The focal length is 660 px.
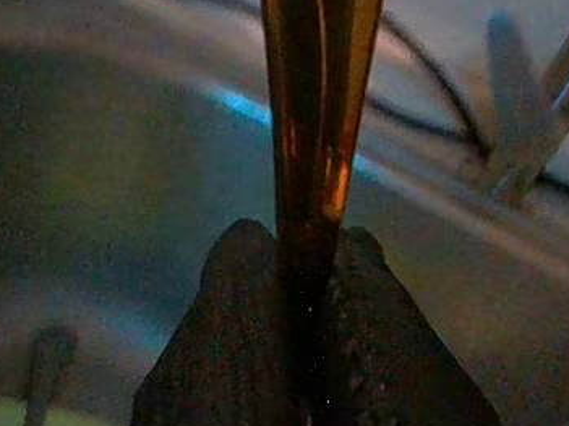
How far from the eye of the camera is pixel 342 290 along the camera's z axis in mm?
79

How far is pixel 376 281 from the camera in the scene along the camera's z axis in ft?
0.27

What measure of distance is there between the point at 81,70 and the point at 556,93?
23.8cm

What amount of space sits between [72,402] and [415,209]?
20.3 centimetres

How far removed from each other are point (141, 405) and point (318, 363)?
0.069ft

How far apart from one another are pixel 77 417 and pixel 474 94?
282mm

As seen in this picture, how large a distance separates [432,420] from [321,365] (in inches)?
0.63

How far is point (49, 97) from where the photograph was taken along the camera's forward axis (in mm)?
306

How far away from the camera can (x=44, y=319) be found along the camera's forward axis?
0.35 metres

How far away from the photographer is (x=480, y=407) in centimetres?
6.7

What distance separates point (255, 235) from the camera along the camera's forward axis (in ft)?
0.29

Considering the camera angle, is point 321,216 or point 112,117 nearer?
point 321,216

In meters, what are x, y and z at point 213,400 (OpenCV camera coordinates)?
(-0.007, 0.018, 0.063)

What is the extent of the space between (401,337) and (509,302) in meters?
0.28

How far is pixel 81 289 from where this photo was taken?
356 millimetres

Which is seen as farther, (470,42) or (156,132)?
(470,42)

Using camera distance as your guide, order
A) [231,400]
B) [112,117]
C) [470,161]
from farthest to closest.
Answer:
[470,161]
[112,117]
[231,400]

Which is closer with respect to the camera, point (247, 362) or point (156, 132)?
point (247, 362)

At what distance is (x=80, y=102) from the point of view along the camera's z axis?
0.32 m

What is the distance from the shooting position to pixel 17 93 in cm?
29.3

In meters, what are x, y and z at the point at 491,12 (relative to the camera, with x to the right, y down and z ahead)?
(0.116, -0.113, 0.373)

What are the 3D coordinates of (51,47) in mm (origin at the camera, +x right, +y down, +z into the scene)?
(-110, -78, 302)

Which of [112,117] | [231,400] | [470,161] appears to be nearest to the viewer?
[231,400]
